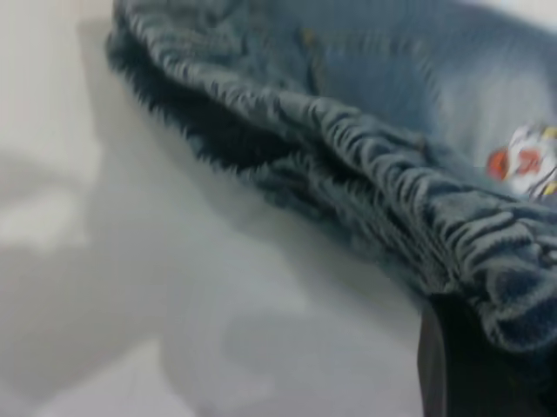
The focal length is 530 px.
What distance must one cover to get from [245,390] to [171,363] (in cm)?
5.1

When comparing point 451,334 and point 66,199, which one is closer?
point 451,334

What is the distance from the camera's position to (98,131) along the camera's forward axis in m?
0.28

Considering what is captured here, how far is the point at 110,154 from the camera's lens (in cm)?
28.3

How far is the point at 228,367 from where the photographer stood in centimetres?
31.7

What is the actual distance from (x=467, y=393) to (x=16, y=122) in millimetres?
246

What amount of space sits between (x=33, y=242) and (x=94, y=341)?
2.34 inches

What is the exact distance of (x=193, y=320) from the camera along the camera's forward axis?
30.7 centimetres

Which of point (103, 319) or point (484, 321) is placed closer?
point (484, 321)

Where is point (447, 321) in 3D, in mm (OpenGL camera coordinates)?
(34, -22, -112)

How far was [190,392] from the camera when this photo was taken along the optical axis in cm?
30.5

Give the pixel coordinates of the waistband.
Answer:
[409, 204]

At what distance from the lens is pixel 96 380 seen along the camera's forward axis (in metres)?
0.28

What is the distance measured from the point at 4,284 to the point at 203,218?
106 millimetres

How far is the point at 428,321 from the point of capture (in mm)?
122

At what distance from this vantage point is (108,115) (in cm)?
28.3

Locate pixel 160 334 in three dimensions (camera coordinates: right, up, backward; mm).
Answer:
(-68, -66, -296)

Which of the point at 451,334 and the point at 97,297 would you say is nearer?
the point at 451,334
